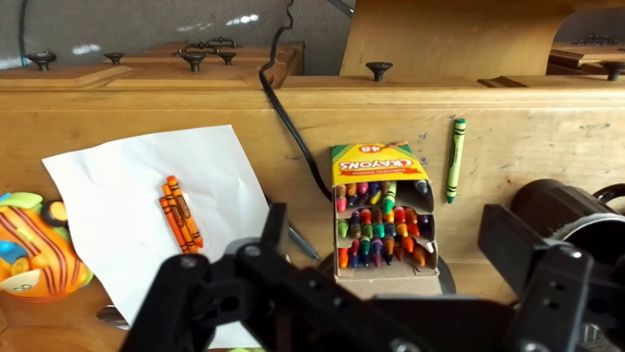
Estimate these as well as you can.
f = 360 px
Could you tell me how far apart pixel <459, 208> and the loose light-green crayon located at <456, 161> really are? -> They're about 2.3 inches apart.
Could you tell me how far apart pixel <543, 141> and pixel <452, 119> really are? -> They're about 3.7 inches apart.
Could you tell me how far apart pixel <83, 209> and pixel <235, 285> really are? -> They're about 13.5 inches apart.
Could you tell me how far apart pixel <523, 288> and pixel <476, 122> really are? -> They're about 9.6 inches apart.
